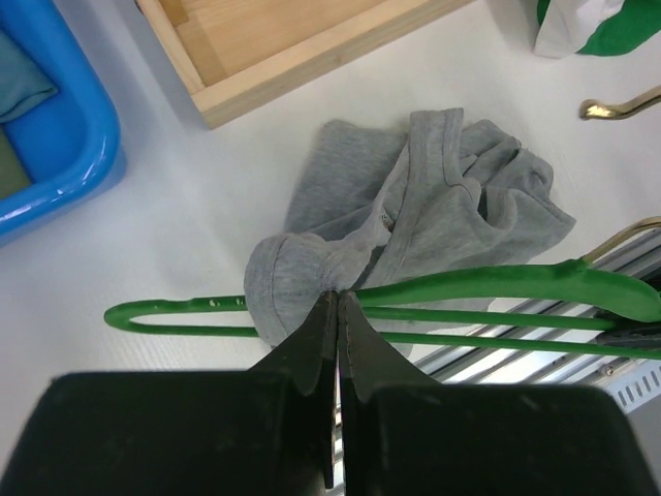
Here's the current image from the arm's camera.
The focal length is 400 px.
The depth offset of the spot at (160, 168) relative to the spot at (630, 463) is 32.9 cm.
The spot at (455, 67) has a depth from the camera of 39.4 cm.
Measured from the camera, the spot at (18, 288) is 34.4 cm away.
The spot at (451, 143) has a depth from the camera of 33.6 cm.
The depth at the spot at (263, 183) is 37.0 cm.
The photo places the spot at (44, 328) at a depth of 34.7 cm.
